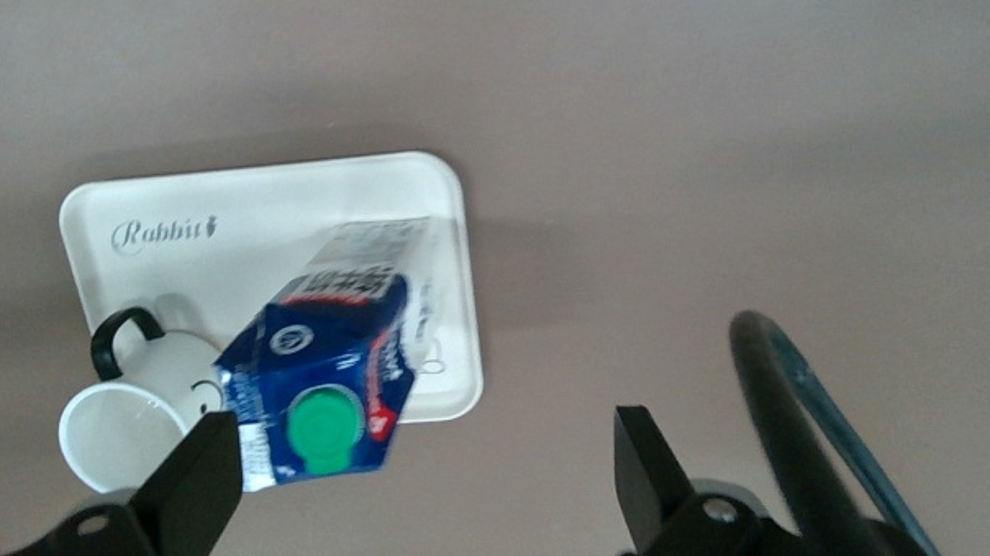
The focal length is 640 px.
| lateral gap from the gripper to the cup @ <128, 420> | 249mm to the left |
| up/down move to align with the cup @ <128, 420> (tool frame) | 157mm down |
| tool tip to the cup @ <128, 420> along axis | 307mm |
